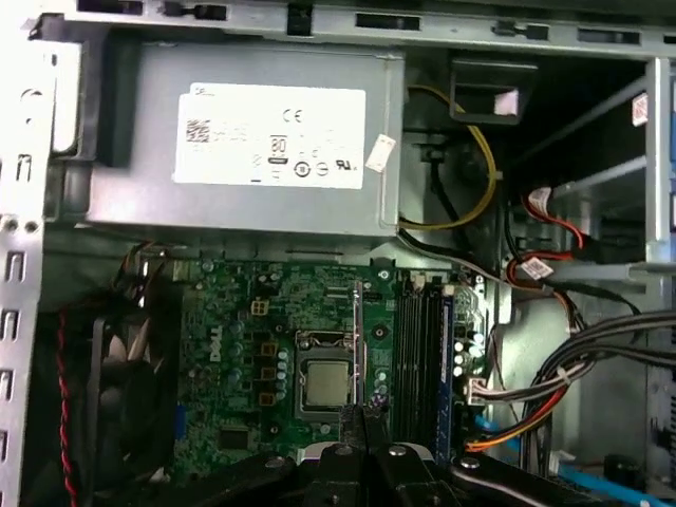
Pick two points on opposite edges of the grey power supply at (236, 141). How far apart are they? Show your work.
Actual size ~ 12.3 cm
Edge pixels: (102, 134), (398, 151)
Size in the image = sqrt((398 - 102)**2 + (151 - 134)**2) = 296 px
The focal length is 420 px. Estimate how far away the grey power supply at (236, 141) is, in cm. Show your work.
Distance from the camera = focal length * actual size / size in the image = 420 * 12.3 / 296 = 17.5 cm
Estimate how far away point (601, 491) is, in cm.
27.3
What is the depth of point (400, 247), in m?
0.328
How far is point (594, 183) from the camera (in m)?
0.222
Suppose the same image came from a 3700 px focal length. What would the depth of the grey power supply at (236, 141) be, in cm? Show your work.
Distance from the camera = focal length * actual size / size in the image = 3700 * 12.3 / 296 = 153.8 cm
